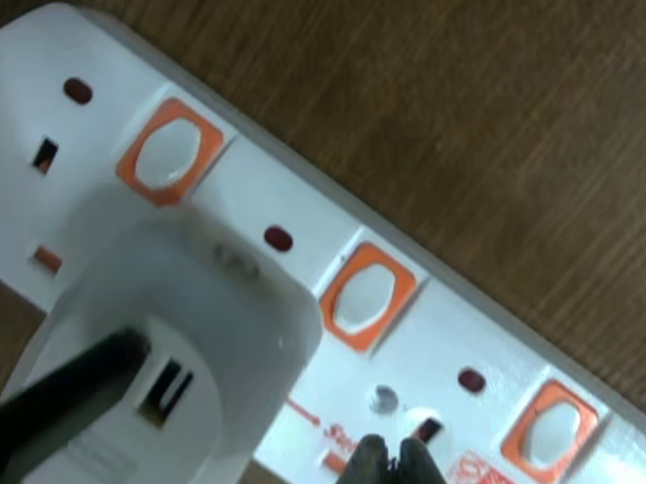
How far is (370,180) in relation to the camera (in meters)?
0.148

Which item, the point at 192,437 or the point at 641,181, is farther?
the point at 641,181

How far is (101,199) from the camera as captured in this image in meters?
0.138

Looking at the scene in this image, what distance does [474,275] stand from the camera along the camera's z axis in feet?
0.482

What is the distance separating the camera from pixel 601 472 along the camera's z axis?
12.4cm

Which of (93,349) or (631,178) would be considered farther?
(631,178)

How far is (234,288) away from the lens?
0.104 metres

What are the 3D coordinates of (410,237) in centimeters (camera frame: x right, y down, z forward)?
(2.3, -0.1, 14.9)

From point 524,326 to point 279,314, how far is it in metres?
0.072

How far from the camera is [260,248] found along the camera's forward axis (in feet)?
0.433

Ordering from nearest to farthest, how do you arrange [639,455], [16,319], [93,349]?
[93,349] < [639,455] < [16,319]

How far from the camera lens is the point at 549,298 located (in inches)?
5.64

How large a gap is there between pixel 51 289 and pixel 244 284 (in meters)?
0.066

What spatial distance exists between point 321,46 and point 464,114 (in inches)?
1.57

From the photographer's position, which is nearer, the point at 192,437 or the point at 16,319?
the point at 192,437

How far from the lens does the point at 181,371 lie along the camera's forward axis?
10.2cm

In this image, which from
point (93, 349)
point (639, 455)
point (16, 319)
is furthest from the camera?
point (16, 319)

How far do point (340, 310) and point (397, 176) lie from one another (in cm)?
4.0

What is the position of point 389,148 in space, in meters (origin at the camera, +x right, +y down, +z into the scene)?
(0.017, -0.024, 0.146)

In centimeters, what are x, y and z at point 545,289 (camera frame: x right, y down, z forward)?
(5.9, 1.3, 14.3)

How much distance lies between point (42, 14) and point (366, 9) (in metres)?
0.073

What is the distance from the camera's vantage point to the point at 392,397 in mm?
130

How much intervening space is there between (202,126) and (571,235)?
0.309 ft
